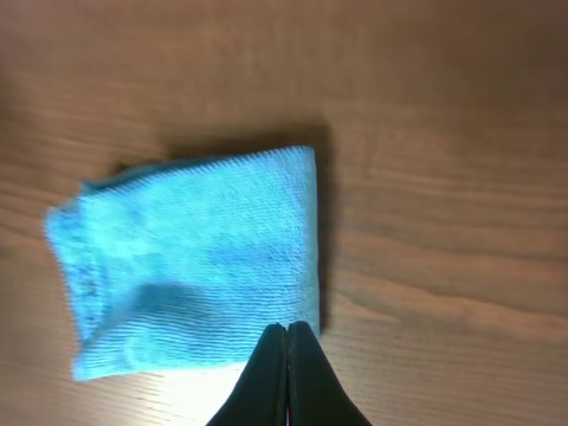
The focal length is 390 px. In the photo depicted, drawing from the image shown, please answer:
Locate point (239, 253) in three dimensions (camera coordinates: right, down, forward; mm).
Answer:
(-24, 22, 208)

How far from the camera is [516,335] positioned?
21.8cm

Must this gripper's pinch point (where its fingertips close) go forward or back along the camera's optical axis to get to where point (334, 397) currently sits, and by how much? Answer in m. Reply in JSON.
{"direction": "back", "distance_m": 0.035}

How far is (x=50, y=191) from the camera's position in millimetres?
264

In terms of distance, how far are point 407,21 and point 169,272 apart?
0.645 feet

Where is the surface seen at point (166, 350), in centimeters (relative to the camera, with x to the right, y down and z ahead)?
(-6.3, 7.3, 20.3)

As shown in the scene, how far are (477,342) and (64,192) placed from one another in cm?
28.1

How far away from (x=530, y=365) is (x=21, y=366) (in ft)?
1.111

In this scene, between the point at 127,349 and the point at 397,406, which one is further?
the point at 397,406

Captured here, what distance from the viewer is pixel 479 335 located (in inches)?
8.71

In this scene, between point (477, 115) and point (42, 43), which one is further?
point (42, 43)

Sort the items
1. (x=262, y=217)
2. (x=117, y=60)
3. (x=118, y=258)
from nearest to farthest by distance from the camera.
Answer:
1. (x=262, y=217)
2. (x=118, y=258)
3. (x=117, y=60)

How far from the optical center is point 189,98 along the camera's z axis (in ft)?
0.796

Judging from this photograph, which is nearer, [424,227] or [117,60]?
[424,227]

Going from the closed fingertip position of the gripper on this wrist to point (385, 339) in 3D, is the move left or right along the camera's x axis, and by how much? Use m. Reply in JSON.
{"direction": "right", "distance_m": 0.062}

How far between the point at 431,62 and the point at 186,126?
0.496ft

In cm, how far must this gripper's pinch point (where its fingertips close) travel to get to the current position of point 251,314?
11.4

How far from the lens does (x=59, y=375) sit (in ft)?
0.892

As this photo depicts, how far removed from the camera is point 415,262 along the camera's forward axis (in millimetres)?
225

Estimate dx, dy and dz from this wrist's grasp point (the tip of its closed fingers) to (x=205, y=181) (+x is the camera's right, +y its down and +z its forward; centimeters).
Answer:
(-4.1, -5.1, 10.7)

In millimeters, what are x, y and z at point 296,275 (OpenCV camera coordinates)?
(6, 33, 203)

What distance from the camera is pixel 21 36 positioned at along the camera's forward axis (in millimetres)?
261

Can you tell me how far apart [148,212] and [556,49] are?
0.238 meters

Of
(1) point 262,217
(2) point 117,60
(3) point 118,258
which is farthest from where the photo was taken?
(2) point 117,60

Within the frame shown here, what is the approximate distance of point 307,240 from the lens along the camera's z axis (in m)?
0.203

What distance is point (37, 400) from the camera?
0.908ft

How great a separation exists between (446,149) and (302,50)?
0.103 m
